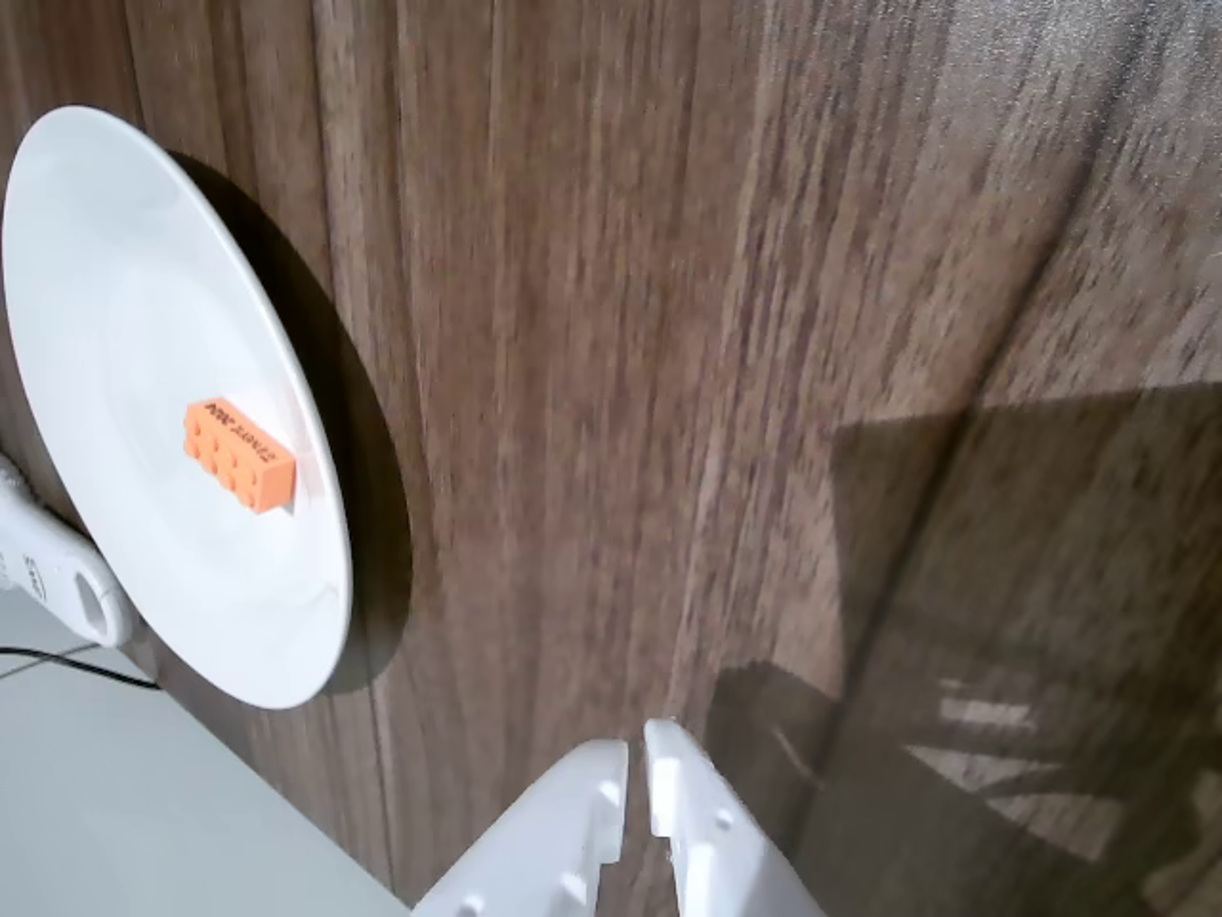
The width of the block is 20 millimetres.
The true length of the block, not its pixel size, is 42 millimetres.
Of the block and the plate, the camera is closer to the block.
